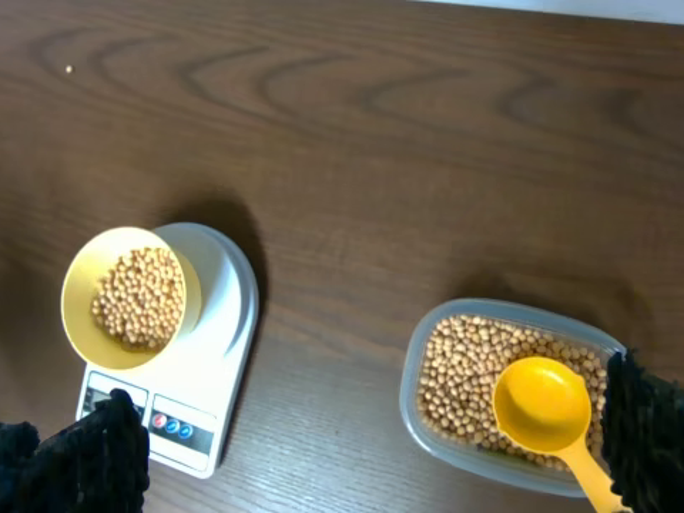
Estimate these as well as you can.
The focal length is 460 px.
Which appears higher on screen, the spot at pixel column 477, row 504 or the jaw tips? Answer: The jaw tips
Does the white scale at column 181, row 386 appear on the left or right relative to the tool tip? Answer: left
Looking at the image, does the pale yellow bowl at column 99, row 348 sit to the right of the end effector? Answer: No
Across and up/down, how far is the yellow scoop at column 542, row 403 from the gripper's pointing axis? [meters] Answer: right 0.133 / down 0.165
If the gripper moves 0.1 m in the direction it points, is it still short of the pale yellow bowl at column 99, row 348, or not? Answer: Yes
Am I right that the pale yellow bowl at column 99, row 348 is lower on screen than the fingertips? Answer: No
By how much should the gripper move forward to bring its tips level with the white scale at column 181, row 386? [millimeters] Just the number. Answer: 261
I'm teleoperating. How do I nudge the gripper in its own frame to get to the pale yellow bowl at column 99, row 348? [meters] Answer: left 0.221 / down 0.165 / forward 0.250
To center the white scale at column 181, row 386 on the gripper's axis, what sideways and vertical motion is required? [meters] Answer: left 0.162 / down 0.215
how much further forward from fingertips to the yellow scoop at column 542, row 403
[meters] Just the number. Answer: 0.187
